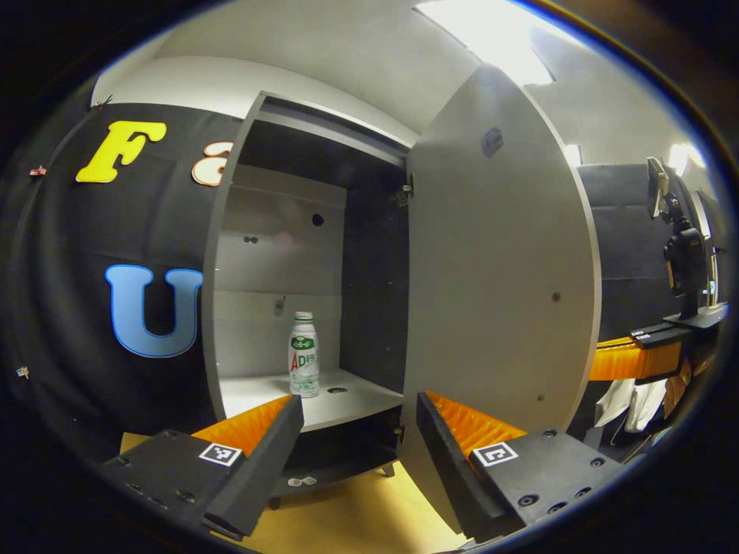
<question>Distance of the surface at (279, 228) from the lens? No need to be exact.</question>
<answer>61 cm.</answer>
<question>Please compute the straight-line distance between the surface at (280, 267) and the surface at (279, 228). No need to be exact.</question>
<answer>12 cm.</answer>
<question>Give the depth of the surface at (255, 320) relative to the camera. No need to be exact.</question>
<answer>54 cm.</answer>
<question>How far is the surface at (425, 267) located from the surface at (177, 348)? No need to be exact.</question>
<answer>72 cm.</answer>
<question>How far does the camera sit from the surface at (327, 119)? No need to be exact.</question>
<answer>39 cm.</answer>
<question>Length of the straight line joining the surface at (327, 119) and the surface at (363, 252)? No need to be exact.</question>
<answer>38 cm.</answer>
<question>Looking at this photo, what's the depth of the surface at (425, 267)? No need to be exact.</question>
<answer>43 cm.</answer>
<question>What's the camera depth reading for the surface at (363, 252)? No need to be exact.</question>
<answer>63 cm.</answer>
